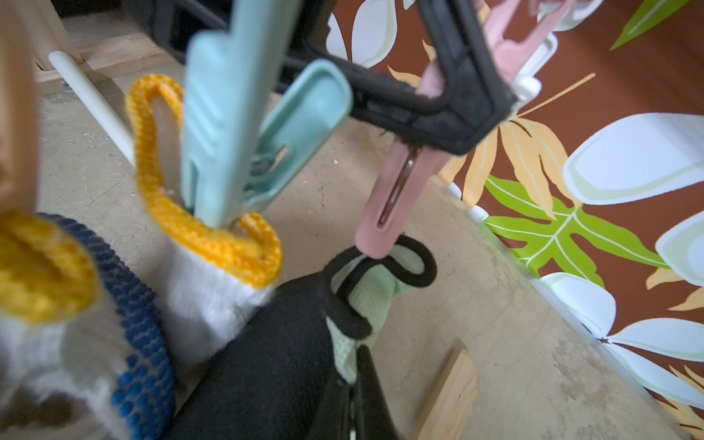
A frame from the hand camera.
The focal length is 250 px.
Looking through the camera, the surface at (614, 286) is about 29.9 cm away.
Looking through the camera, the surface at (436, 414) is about 21.0 cm away.
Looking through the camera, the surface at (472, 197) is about 35.6 cm away.
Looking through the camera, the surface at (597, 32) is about 20.4 cm away.
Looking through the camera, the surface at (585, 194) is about 26.9 cm away.
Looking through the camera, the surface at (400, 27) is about 29.8 cm away.
